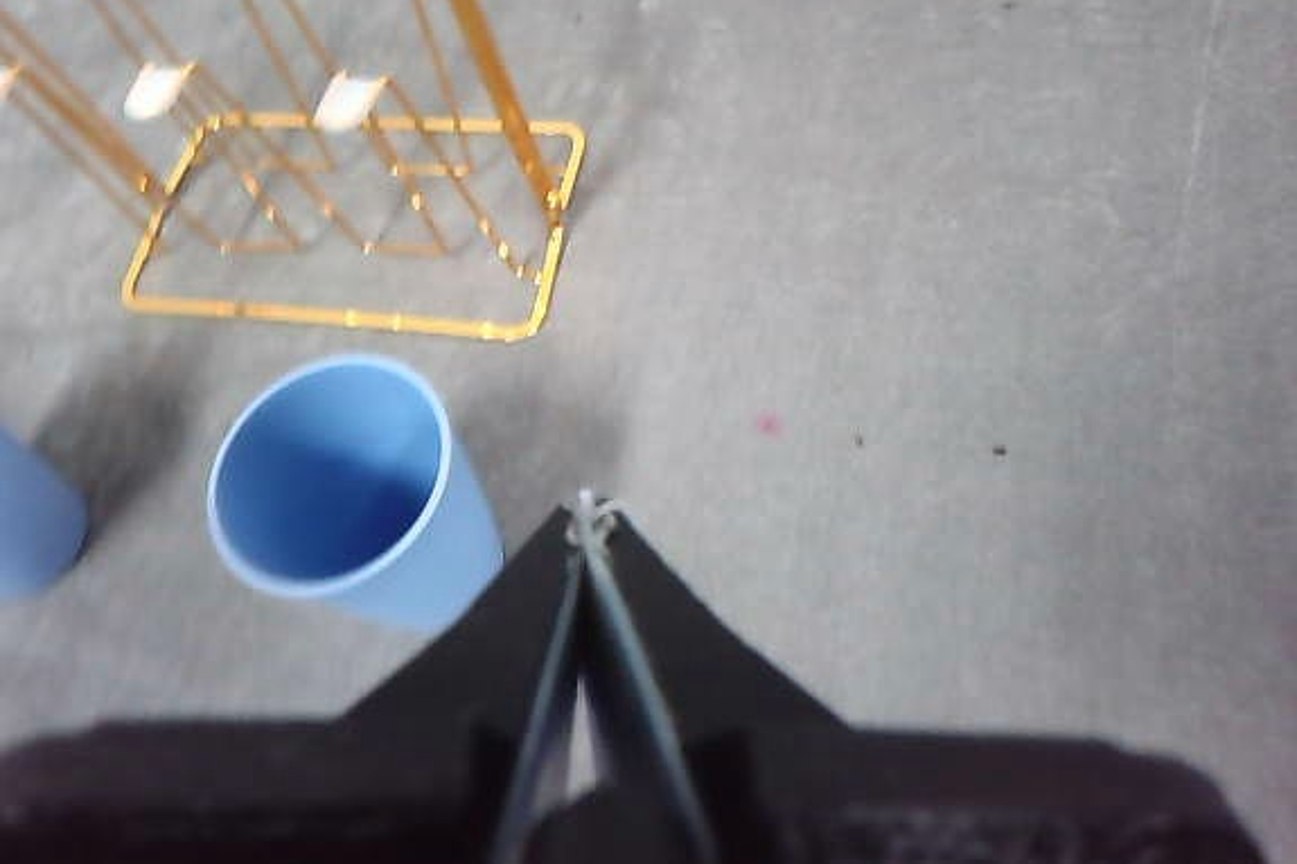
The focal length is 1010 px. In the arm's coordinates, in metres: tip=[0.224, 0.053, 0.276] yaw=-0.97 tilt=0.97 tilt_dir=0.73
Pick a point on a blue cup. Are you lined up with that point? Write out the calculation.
Blue cup: at (343, 492)
Spot straight below the gripper: (726, 831)
Offset right in the image ≈ -0.136 m
Offset up in the image ≈ 0.113 m
Image right, in the arm's axes = (cos(yaw), sin(yaw)) = (cos(-0.97), sin(-0.97)) = (0.565, -0.825)
Image up, in the arm's axes = (-sin(yaw), cos(yaw)) = (0.825, 0.565)
Move = offset right × image right + offset up × image up = -0.136 × (0.565, -0.825) + 0.113 × (0.825, 0.565) = (0.016, 0.176) m
New position = tip + move = (0.224, 0.053) + (0.016, 0.176) = (0.240, 0.229) m
Length of the move = √(0.016² + 0.176²) = 0.177 m
Lined up (within 0.02 m)? 0.177 ≥ 0.02, so no
